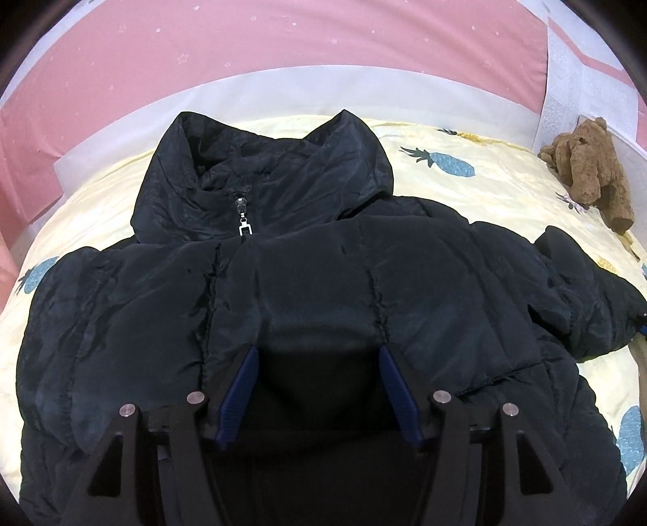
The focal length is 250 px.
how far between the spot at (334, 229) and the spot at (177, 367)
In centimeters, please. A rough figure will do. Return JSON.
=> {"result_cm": 12}
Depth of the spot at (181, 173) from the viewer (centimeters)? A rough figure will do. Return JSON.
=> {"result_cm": 23}
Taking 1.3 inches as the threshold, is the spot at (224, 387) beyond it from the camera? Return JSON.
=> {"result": true}
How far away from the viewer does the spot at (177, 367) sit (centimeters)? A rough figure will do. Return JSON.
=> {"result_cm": 10}
